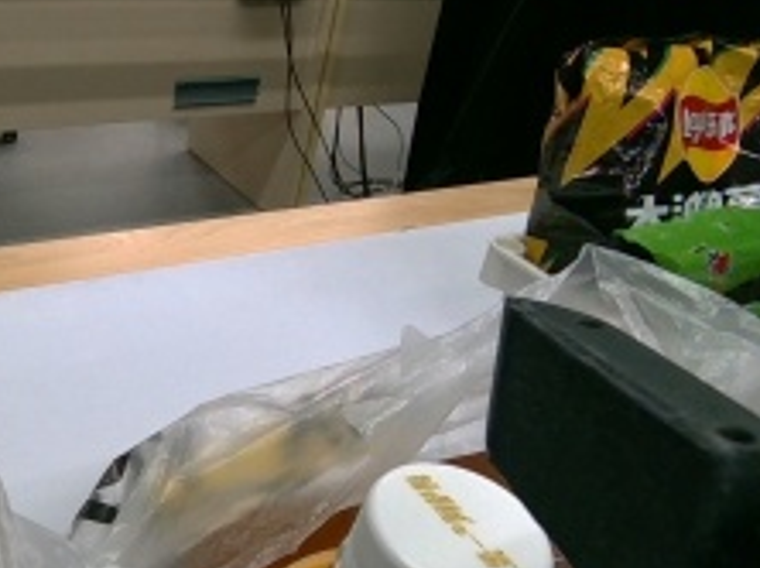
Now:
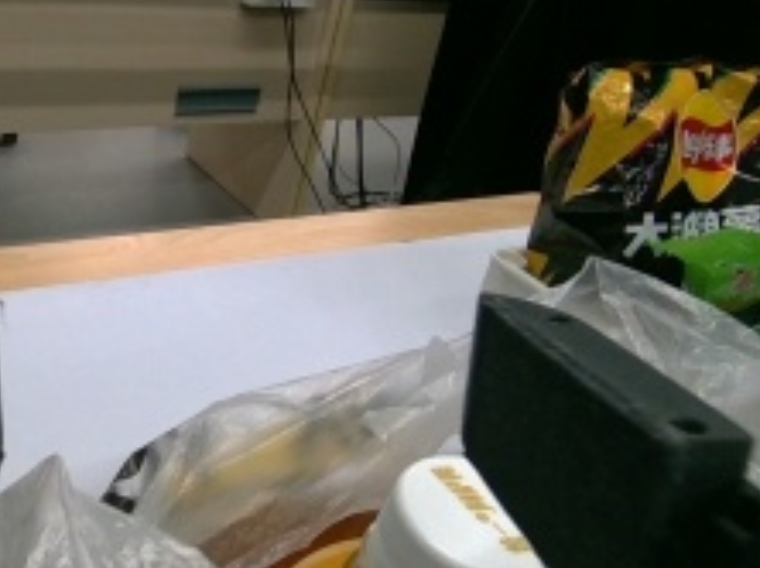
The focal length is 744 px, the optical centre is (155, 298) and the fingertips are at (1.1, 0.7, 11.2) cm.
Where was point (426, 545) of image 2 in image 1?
[398, 562]
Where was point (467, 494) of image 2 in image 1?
[444, 504]
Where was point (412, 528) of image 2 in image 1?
[384, 543]
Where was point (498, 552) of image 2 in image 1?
out of view
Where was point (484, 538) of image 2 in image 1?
[461, 553]
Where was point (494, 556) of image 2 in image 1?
out of view
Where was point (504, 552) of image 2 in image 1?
out of view
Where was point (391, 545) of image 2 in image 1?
[364, 562]
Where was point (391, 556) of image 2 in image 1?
out of view
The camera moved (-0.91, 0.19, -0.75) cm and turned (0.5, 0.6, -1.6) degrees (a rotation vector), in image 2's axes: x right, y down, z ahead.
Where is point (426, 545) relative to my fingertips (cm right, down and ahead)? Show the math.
Match in image 1: (398, 562)
Lens distortion: small
With the camera's turn undone = (398, 562) rotated by (-0.5, -0.6, 1.6) degrees = (383, 575)
Parallax in x = 383 - 426 = -43 px
Pixels from centre = 383 - 155 = 228 px
Depth = (focal length · move right - pixels from centre · move ahead) / parallax = (744 · (-0.91) - 228 · (-0.75)) / (-43) = (-677.04 - (-171)) / (-43) = -506.04 / (-43) = 11.8 cm
Right of the camera = (x - centre x) · depth / focal length = (426 - 155) · 11.8 / 744 = 4.3 cm
Down from the camera = (y - centre y) · depth / focal length = (545 - 298) · 11.8 / 744 = 3.9 cm
From the fingertips = (right, down, depth) - fingertips = (4.3, 3.9, 11.8) - (1.1, 0.7, 11.2) = (3.2, 3.2, 0.6) cm
Between the fingers? no
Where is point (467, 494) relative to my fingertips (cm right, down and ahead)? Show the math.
Match in image 1: (444, 504)
Lens distortion: small
With the camera's turn undone = (444, 504) rotated by (-0.5, -0.6, 1.6) degrees = (430, 518)
Parallax in x = 430 - 467 = -37 px
Pixels from centre = 430 - 155 = 275 px
Depth = (focal length · move right - pixels from centre · move ahead) / parallax = (744 · (-0.91) - 275 · (-0.75)) / (-37) = (-677.04 - (-206.25)) / (-37) = -470.79 / (-37) = 12.7 cm
Right of the camera = (x - centre x) · depth / focal length = (467 - 155) · 12.7 / 744 = 5.3 cm
Down from the camera = (y - centre y) · depth / focal length = (494 - 298) · 12.7 / 744 = 3.3 cm
From the fingertips = (right, down, depth) - fingertips = (5.3, 3.3, 12.7) - (1.1, 0.7, 11.2) = (4.2, 2.6, 1.5) cm
Between the fingers? no
